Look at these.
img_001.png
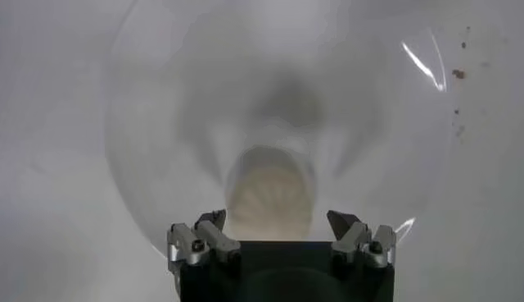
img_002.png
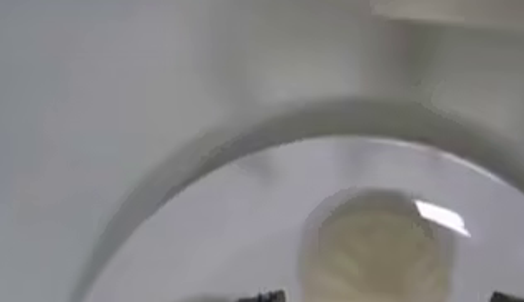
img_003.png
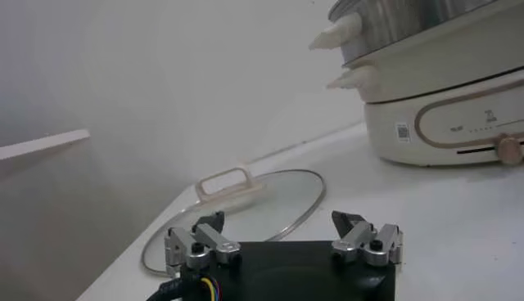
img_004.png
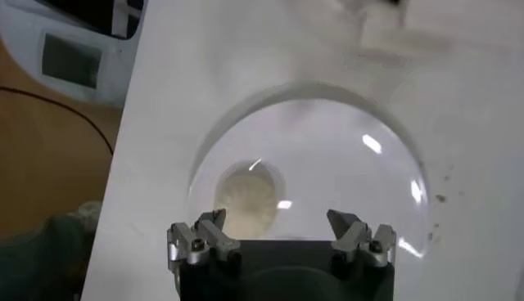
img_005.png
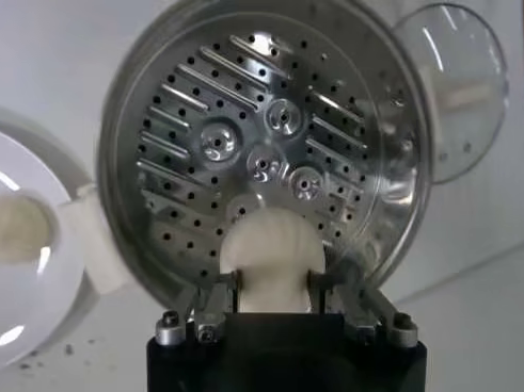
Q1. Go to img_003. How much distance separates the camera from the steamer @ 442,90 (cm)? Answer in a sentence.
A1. The camera depth at the steamer @ 442,90 is 26.5 centimetres.

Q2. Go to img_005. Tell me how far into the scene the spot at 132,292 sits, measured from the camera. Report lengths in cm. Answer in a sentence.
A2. Looking through the camera, the spot at 132,292 is about 47.9 centimetres away.

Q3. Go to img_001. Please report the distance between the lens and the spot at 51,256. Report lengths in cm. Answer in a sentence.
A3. Relative to the camera, the spot at 51,256 sits at a depth of 24.8 centimetres.

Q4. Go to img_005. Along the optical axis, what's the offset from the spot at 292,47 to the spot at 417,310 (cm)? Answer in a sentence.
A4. The front-to-back separation from the spot at 292,47 back to the spot at 417,310 is 27.5 centimetres.

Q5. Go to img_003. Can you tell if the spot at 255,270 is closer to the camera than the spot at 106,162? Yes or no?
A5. yes

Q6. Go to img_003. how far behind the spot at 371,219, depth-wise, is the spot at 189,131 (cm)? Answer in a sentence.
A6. Along the optical axis, the spot at 189,131 lies beyond the spot at 371,219 by 48.0 centimetres.

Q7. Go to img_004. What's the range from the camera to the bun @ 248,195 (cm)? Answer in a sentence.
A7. From the look of it, the bun @ 248,195 is 33.9 centimetres from the camera.

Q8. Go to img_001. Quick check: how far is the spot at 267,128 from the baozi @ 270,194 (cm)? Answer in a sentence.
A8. Measured point to point, the spot at 267,128 and the baozi @ 270,194 are 6.3 centimetres apart.

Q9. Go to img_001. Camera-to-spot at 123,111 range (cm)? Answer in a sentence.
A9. The camera is separated from the spot at 123,111 by 22.2 centimetres.

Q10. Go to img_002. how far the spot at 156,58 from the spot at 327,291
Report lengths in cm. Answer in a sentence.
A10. The distance of the spot at 156,58 from the spot at 327,291 is about 16.2 centimetres.

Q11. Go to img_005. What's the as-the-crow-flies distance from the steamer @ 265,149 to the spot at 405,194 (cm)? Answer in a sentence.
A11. In the real scene, the steamer @ 265,149 and the spot at 405,194 are separated by 15.0 centimetres, point to point.

